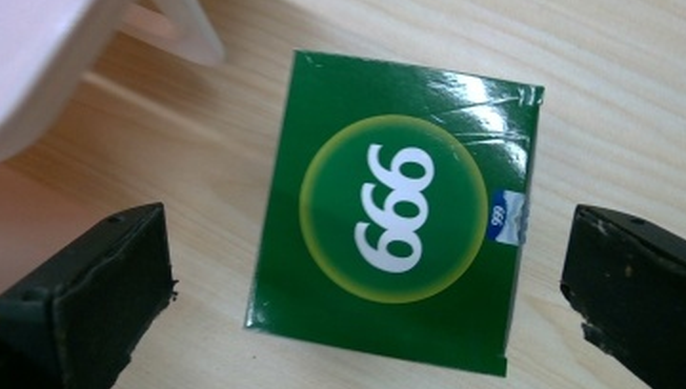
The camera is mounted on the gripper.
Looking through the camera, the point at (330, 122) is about 12 cm away.
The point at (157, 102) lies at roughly 20 cm from the camera.
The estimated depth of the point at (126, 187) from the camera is 20 cm.
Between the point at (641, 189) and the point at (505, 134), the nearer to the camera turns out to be the point at (505, 134).
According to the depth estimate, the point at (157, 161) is 20 cm from the camera.
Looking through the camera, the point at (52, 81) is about 9 cm away.
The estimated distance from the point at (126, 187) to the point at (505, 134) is 17 cm.
